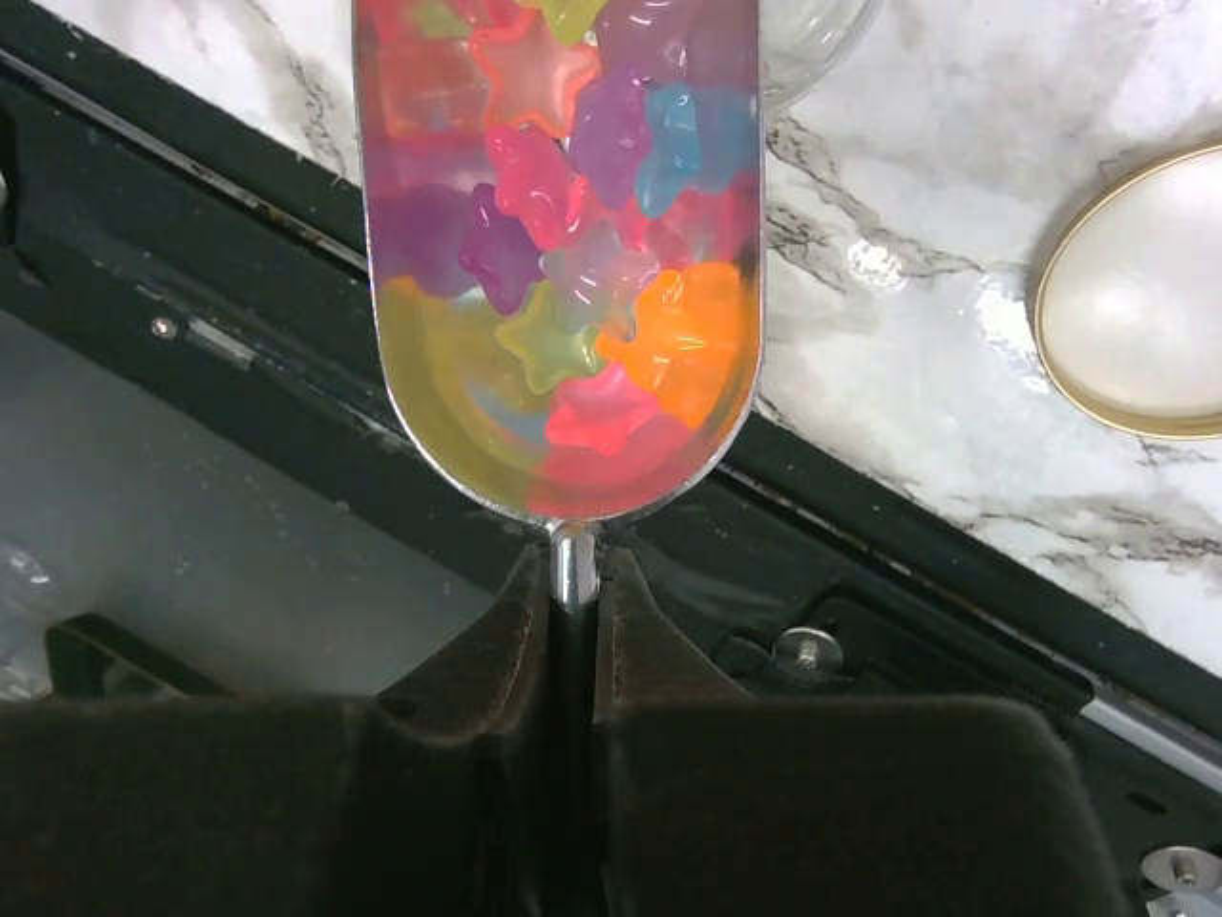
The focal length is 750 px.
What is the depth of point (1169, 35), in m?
0.19
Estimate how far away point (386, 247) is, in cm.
10.8
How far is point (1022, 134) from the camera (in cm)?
20.8
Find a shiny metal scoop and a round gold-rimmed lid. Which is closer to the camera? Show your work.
Shiny metal scoop: pixel (562, 170), depth ≈ 10.7 cm
Round gold-rimmed lid: pixel (1127, 319), depth ≈ 22.2 cm
Depths: 10.7 < 22.2
Closer to the camera: shiny metal scoop
